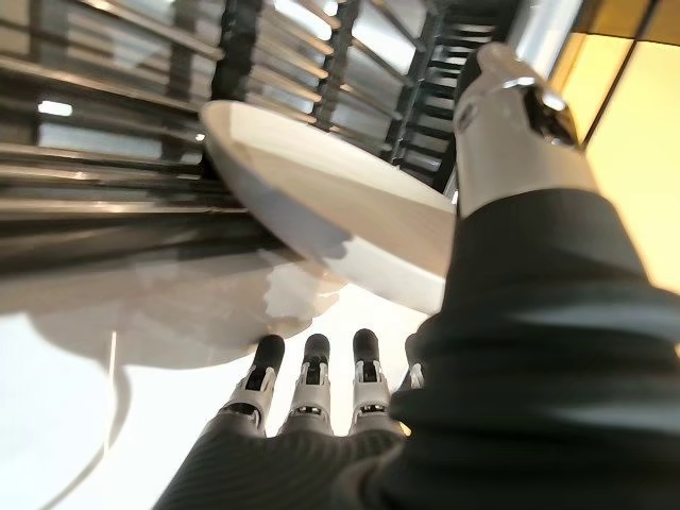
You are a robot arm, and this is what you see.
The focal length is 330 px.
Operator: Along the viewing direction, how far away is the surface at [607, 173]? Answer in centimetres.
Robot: Maybe 35.8cm.
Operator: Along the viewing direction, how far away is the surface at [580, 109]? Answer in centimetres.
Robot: Maybe 36.2cm.
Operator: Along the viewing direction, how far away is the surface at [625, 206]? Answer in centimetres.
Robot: Maybe 35.2cm.
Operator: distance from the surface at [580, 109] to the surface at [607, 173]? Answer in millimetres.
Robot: They're about 76mm apart.
